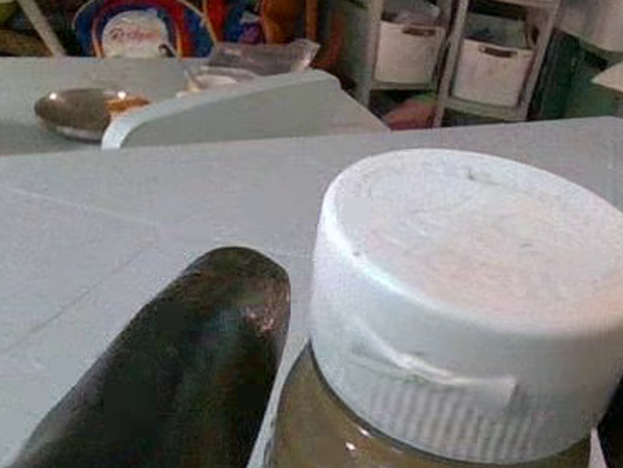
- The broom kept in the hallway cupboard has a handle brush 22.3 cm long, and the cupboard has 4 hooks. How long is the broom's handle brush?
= 22.3 cm
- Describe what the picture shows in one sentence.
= A bottle with a white cap is seen up close beside a dark gripper finger, with pale tabletops, a round metal dish and shelves holding white bins behind.
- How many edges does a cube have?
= 12 edges
- Judge whether the surface at (211, 61) lies more than 260 cm away from the camera.
= no
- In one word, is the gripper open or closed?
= Open
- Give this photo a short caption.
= White-capped bottle by a dark gripper finger
- Which is the more faraway one, the surface at (45, 340) or the small bottle located at (480, 300)?
= surface at (45, 340)
